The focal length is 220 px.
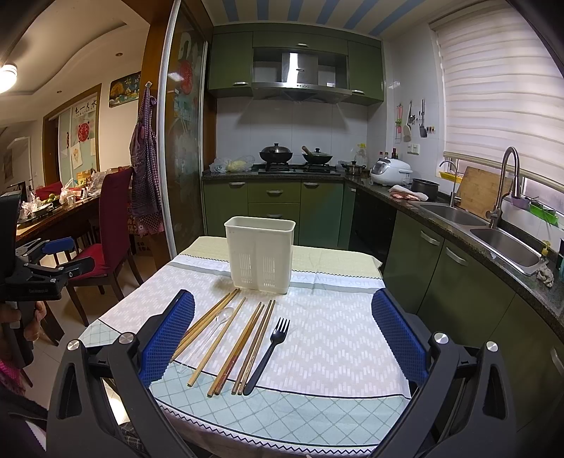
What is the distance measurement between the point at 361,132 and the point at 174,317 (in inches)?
106.36

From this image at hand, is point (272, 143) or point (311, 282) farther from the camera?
point (272, 143)

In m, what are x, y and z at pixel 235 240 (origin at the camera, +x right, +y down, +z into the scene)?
(-0.093, 0.017, 0.455)

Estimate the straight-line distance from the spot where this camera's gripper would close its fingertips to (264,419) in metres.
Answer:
0.24

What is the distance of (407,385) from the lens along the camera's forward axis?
0.24 metres

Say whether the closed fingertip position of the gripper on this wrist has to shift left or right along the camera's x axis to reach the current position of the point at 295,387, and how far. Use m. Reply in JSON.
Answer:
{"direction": "right", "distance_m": 0.023}

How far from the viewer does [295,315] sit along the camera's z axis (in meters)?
0.42

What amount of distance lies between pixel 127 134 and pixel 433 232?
3.22 m

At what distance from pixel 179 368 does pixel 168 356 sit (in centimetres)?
29.2

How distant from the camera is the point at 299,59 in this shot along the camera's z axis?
5.445 feet

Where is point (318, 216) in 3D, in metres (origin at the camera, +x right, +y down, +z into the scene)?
(0.367, -0.160, 2.034)

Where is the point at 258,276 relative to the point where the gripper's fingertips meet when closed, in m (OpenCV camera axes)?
(-0.050, 0.060, 0.351)

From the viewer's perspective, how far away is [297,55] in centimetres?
164.0

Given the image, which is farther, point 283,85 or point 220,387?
point 283,85

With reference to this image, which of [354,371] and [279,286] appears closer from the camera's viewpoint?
[354,371]

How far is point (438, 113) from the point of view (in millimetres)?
1165

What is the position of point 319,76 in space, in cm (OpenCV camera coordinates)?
(45.8, -179.7, 200.1)

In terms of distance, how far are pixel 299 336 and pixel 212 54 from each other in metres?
2.33

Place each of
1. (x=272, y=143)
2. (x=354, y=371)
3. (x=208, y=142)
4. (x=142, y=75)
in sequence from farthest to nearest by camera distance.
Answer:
(x=272, y=143) > (x=208, y=142) > (x=142, y=75) > (x=354, y=371)

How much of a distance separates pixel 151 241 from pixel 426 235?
177.3 cm

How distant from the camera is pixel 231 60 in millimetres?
1547

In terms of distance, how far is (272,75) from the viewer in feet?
6.41

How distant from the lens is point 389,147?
187.6 centimetres

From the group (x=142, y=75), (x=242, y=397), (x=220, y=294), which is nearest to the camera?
(x=242, y=397)

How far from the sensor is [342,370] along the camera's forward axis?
294mm

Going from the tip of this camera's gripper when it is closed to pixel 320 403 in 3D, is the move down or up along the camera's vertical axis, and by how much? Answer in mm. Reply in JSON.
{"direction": "down", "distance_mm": 210}

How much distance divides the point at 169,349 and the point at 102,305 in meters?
1.91
